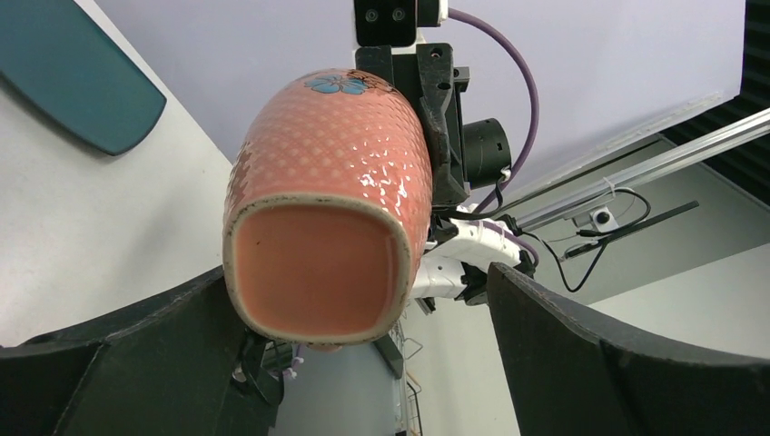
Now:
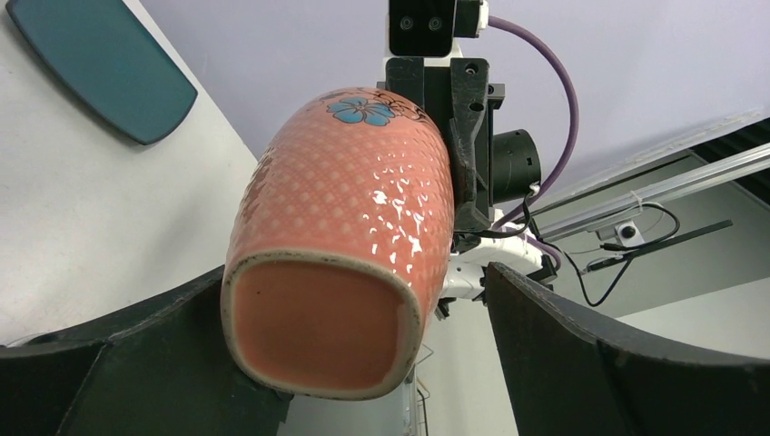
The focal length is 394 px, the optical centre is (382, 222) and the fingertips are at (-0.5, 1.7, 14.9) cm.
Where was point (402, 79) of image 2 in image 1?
[372, 66]
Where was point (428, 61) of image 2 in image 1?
[394, 50]
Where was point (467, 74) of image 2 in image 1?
[432, 58]
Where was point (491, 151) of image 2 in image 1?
[462, 134]
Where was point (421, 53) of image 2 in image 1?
[388, 42]
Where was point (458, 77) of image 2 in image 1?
[424, 61]
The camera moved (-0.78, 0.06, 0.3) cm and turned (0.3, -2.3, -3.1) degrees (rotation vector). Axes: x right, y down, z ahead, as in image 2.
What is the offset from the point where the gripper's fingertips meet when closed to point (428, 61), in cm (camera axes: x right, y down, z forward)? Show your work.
In image 1: (394, 50)
Lens distortion: small
Without the rotation = (394, 50) rotated by (-0.3, 2.3, 3.1) degrees = (419, 53)
Shift in x = 419 − 428 = -9 px, too small to triangulate
Estimated depth ≈ 25.7 cm
Right of the camera = (x − centre x) × depth / focal length = (428 − 382) × 25.7 / 394 = 3.0 cm
Down from the camera = (y − centre y) × depth / focal length = (61 − 222) × 25.7 / 394 = -10.5 cm
From the fingertips = (right, down, depth) − fingertips = (3.0, -10.5, 25.7) − (-0.5, 1.7, 14.9) = (3.5, -12.2, 10.8) cm
If I closed now, would that point be between the fingertips? no
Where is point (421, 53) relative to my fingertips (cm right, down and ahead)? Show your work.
In image 1: (388, 42)
Lens distortion: small
Without the rotation = (388, 42) rotated by (-0.3, 2.3, 3.1) degrees = (413, 45)
Shift in x = 413 − 421 = -8 px, too small to triangulate
Estimated depth ≈ 25.7 cm
Right of the camera = (x − centre x) × depth / focal length = (421 − 382) × 25.7 / 394 = 2.5 cm
Down from the camera = (y − centre y) × depth / focal length = (53 − 222) × 25.7 / 394 = -11.0 cm
From the fingertips = (right, down, depth) − fingertips = (2.5, -11.0, 25.7) − (-0.5, 1.7, 14.9) = (3.0, -12.7, 10.8) cm
If I closed now, would that point be between the fingertips? no
